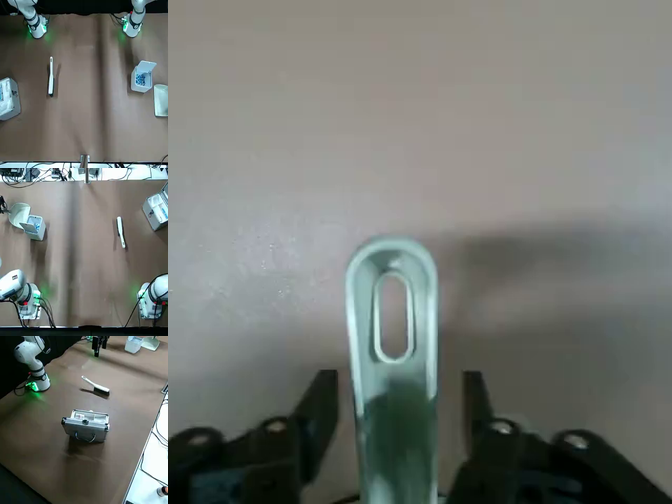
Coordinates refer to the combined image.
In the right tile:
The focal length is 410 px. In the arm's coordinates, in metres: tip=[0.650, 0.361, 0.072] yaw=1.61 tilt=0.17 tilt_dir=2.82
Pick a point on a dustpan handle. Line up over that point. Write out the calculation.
Dustpan handle: pixel (392, 335)
Going straight down, the gripper lands at: (401, 390)
Offset right in the picture ≈ -0.006 m
Offset up in the picture ≈ 0.010 m
Picture right, in the arm's axes = (cos(yaw), sin(yaw)) = (cos(1.61), sin(1.61)) = (-0.039, 0.999)
Picture up, in the arm's axes = (-sin(yaw), cos(yaw)) = (-0.999, -0.039)
Move = offset right × picture right + offset up × picture up = -0.006 × (-0.039, 0.999) + 0.010 × (-0.999, -0.039) = (-0.010, -0.006) m
Target = tip + move = (0.650, 0.361) + (-0.010, -0.006) = (0.640, 0.355) m
Distance to move = √((-0.010)² + (-0.006)²) = 0.012 m
Lined up to begin with (within 0.02 m)? 0.012 < 0.02, so yes
